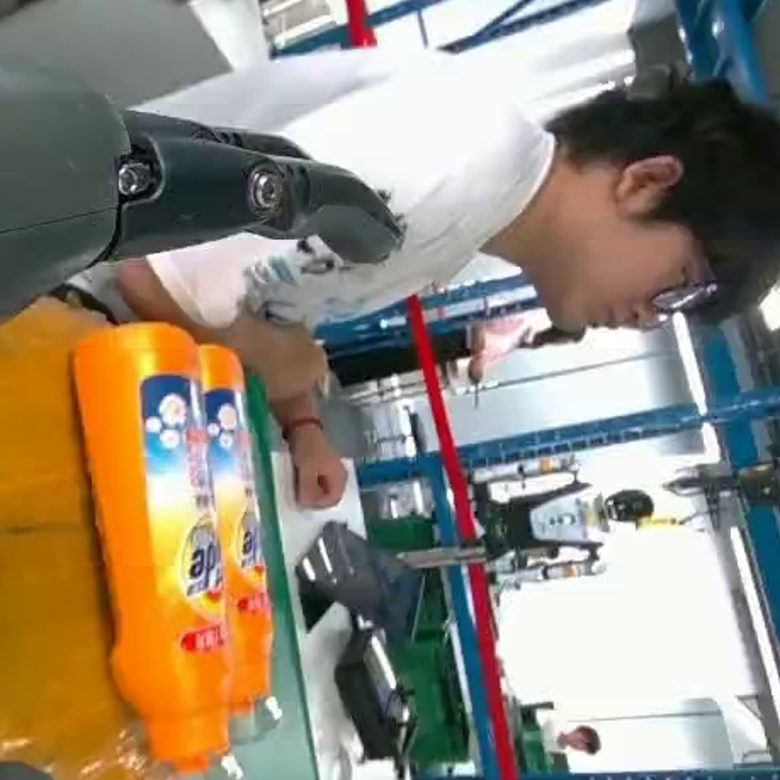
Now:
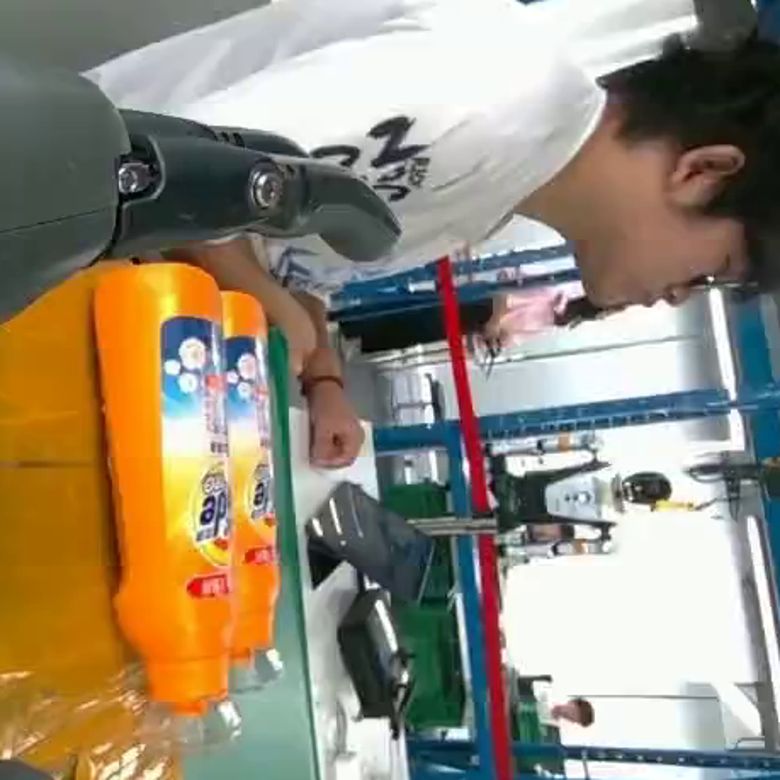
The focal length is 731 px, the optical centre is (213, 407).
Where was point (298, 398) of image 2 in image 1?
[279, 442]
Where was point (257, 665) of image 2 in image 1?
[257, 715]
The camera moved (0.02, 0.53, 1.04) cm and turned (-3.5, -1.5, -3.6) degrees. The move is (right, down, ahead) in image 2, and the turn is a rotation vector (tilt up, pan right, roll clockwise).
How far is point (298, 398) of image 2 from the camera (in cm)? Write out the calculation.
In image 1: (279, 442)
Lens distortion: small
With the camera's turn undone = (279, 442) rotated by (3.5, 1.5, 3.6) degrees = (297, 402)
Shift in y = 402 - 398 = 4 px, too small to triangulate
Depth: about 89.5 cm
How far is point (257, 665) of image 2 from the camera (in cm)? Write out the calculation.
In image 1: (257, 715)
Lens distortion: small
With the camera's turn undone = (257, 715) rotated by (3.5, 1.5, 3.6) degrees = (257, 667)
Shift in y = 667 - 665 = 2 px, too small to triangulate
Depth: about 53.4 cm
